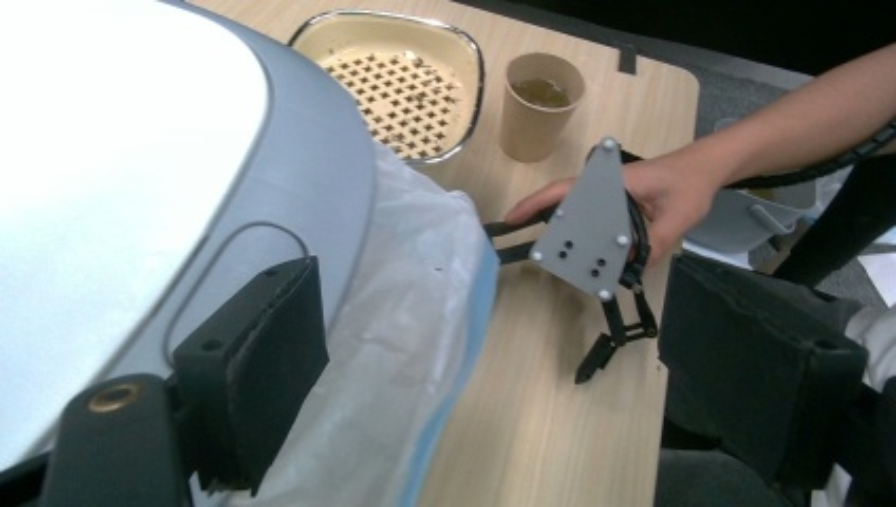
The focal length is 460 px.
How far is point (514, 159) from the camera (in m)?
0.457
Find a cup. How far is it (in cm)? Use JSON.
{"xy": [546, 83], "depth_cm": 43.2}
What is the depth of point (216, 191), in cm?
12.3
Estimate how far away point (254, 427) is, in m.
0.067
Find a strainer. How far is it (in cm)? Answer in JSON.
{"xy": [402, 58], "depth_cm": 36.5}
